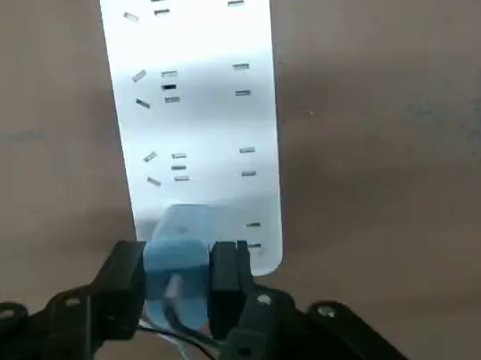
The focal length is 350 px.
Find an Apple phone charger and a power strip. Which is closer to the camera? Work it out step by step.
Apple phone charger: pixel (178, 267), depth ≈ 13.2 cm
Power strip: pixel (191, 93), depth ≈ 17.1 cm
Compare the depths: 13.2 < 17.1
Closer to the camera: Apple phone charger
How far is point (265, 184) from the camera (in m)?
0.179
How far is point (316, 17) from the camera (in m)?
0.179
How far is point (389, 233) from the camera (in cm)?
20.6
